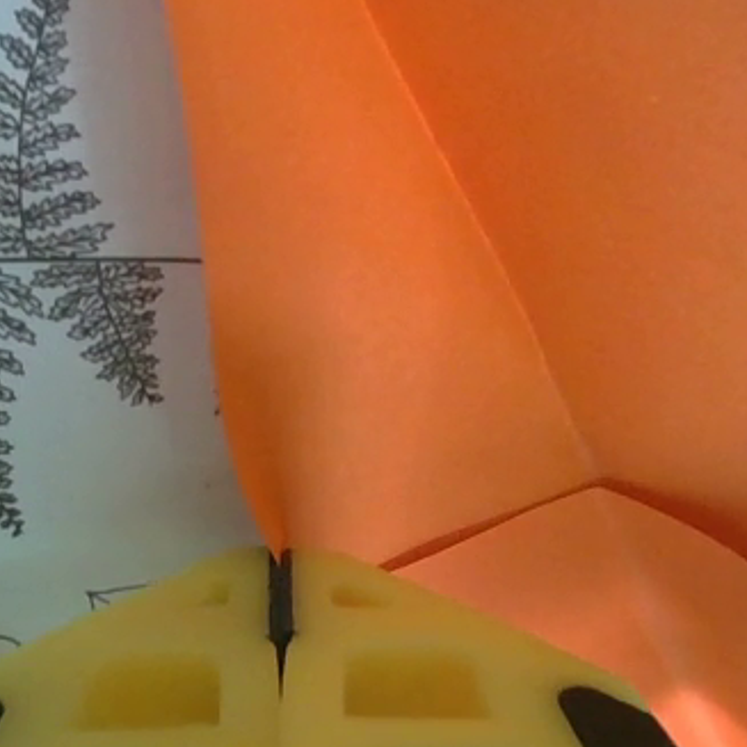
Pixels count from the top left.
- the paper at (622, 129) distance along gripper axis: 2.5 centimetres
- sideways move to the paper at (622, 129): Right by 3.7 centimetres
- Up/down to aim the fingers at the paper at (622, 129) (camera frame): Up
